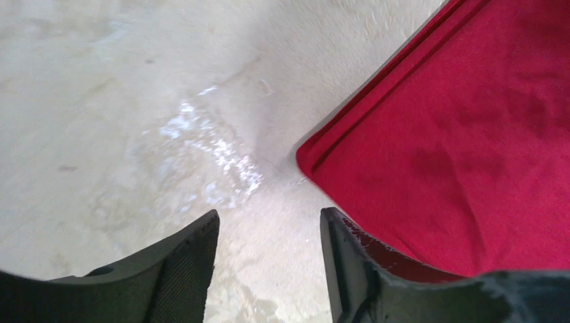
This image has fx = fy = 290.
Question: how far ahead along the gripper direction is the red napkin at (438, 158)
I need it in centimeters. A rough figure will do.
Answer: 4 cm

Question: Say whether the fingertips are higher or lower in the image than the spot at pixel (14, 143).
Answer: Lower

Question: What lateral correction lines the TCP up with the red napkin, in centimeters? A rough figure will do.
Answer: Right: 10 cm

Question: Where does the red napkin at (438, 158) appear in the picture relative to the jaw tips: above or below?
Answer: Above

